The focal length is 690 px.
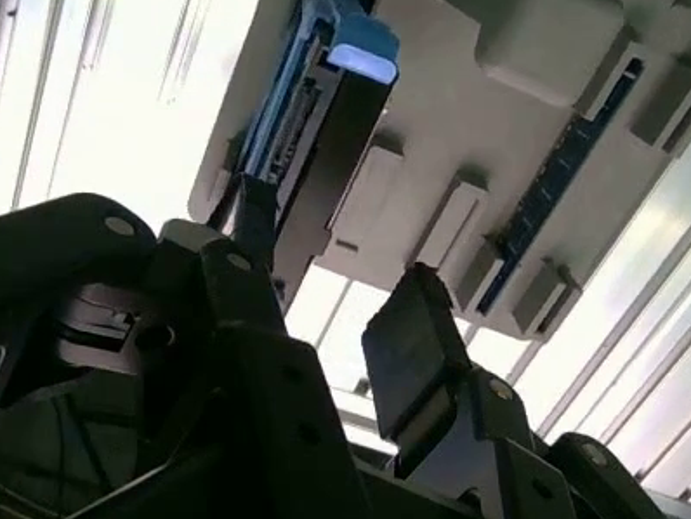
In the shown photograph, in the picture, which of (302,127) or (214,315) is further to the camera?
(302,127)

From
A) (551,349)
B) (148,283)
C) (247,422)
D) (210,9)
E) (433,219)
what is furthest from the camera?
(551,349)

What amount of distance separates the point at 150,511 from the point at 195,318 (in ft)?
0.130

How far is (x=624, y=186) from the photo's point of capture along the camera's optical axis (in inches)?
14.12

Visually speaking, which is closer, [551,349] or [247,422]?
[247,422]

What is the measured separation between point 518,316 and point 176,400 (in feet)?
0.978

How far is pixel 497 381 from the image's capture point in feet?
0.406

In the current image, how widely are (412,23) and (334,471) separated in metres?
0.272

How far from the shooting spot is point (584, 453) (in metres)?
0.115

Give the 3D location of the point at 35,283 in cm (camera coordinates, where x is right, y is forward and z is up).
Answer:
(-3.9, 8.5, -0.3)

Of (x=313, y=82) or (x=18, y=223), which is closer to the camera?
(x=18, y=223)

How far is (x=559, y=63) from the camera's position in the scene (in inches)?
7.39

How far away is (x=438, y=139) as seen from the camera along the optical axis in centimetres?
33.8

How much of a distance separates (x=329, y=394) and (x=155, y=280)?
0.035 metres

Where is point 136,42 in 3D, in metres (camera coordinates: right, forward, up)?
(-0.097, 0.318, 0.100)

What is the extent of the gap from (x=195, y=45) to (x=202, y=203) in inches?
2.96

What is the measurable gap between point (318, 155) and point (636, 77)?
18.2cm

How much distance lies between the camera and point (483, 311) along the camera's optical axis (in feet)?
1.170

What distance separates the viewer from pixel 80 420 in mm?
1294

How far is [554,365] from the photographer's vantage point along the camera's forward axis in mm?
416

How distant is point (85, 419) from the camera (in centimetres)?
131.2

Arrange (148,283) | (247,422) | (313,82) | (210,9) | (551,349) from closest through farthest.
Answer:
(247,422) < (148,283) < (313,82) < (210,9) < (551,349)

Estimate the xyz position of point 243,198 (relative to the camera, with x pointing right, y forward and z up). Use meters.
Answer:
(-0.021, 0.141, 0.012)
